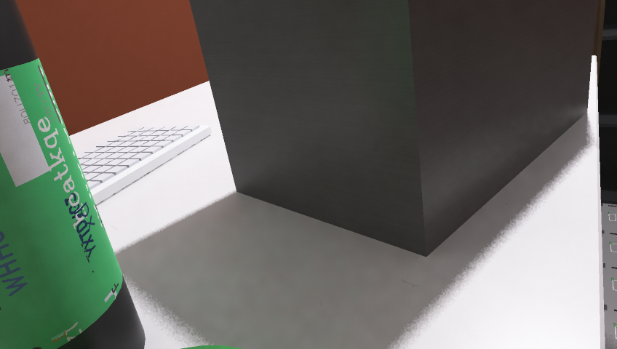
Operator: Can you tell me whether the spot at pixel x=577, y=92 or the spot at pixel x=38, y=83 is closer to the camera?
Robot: spot at pixel x=38, y=83
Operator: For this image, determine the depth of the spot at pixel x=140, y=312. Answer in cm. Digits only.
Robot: 27.8
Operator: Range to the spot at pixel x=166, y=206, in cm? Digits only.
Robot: 41.6
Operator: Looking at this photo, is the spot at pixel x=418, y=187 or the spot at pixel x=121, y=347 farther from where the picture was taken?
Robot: spot at pixel x=418, y=187
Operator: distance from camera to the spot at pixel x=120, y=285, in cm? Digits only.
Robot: 23.3
